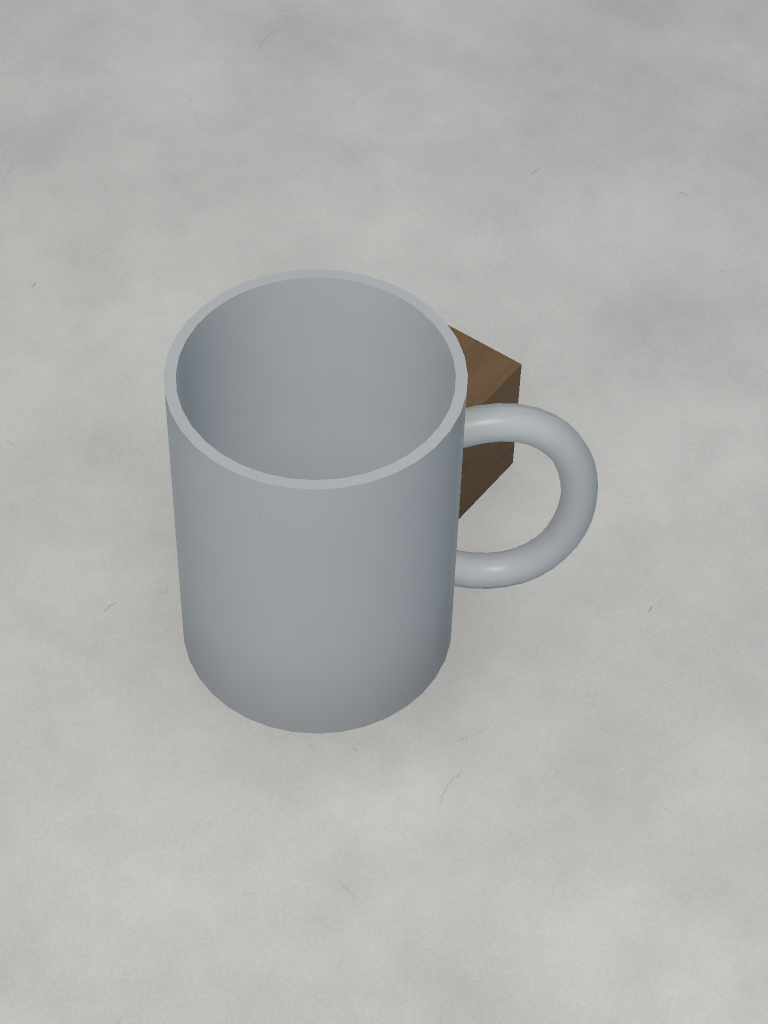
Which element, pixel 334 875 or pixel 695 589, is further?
pixel 695 589

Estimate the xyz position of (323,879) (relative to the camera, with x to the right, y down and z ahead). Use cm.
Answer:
(-1.6, 9.6, 61.3)

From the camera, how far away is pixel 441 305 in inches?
29.60

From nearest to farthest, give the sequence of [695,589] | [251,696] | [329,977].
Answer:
[329,977] → [251,696] → [695,589]

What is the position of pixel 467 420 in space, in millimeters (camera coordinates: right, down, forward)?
(21, -23, 601)

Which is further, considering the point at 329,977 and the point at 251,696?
the point at 251,696

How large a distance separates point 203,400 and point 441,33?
0.883 ft

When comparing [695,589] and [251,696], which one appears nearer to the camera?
[251,696]

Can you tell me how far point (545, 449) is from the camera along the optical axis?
1.987 feet

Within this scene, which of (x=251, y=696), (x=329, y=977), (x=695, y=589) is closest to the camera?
(x=329, y=977)

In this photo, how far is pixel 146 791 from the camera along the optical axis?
63.0 centimetres

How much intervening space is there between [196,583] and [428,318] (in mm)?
93

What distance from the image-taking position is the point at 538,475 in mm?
705

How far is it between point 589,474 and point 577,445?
0.036 ft

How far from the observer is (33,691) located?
25.61 inches

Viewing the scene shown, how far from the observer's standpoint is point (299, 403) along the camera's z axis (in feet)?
2.129

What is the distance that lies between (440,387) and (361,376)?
3.3 cm

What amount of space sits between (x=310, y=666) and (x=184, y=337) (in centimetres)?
9.3

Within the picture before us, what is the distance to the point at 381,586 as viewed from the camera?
601 millimetres

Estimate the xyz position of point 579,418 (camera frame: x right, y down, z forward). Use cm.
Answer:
(6.0, -2.9, 72.1)

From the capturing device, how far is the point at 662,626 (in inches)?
26.34

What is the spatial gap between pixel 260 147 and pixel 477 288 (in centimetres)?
9.9

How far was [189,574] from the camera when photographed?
24.48 inches
